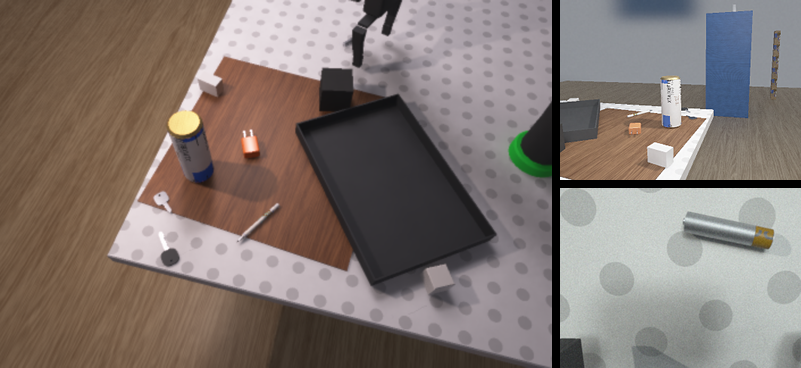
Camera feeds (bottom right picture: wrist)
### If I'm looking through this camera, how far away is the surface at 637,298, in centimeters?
About 12.9 centimeters.

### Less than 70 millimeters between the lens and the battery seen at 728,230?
nope

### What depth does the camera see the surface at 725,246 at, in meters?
0.114 meters or so.

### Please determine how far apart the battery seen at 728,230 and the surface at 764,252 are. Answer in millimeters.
~26 millimeters

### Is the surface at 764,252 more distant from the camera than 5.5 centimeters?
yep

